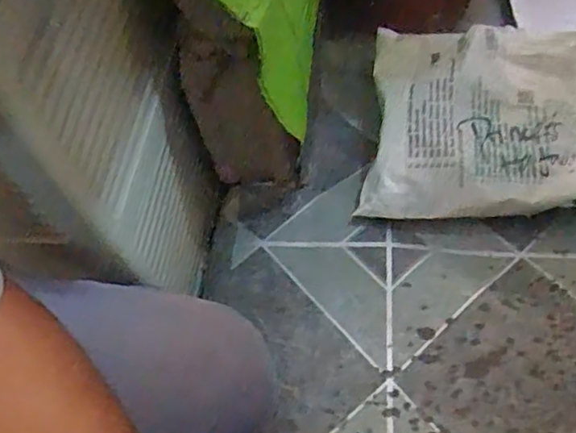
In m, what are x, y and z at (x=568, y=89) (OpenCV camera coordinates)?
(0.307, -0.139, 0.616)

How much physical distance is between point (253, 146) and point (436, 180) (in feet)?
0.631

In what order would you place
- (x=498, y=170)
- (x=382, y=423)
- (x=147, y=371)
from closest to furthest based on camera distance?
1. (x=147, y=371)
2. (x=382, y=423)
3. (x=498, y=170)

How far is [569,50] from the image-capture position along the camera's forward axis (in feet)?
2.052

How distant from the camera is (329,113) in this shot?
732mm

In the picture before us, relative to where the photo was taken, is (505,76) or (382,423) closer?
(382,423)

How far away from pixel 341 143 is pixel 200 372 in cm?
36.7

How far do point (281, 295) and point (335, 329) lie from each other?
67 mm

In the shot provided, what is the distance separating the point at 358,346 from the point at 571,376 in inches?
7.47

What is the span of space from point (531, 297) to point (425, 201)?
0.449 feet

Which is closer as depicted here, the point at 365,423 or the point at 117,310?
the point at 117,310

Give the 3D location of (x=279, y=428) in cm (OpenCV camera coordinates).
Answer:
(-0.7, 18.4, 51.9)

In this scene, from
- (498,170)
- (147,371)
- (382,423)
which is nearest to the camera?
(147,371)

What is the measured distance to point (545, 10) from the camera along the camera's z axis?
2.724 ft

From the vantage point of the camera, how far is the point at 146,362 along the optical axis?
0.412m

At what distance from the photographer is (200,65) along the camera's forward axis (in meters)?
0.534

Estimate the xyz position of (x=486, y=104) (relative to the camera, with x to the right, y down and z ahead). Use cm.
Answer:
(21.2, -12.0, 60.6)

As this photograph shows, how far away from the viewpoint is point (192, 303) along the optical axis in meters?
0.469

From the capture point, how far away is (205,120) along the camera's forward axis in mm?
583

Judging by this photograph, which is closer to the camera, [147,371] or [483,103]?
[147,371]

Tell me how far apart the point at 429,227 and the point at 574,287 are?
15.0 cm

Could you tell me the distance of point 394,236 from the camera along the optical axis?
603mm

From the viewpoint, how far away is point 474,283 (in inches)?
22.46
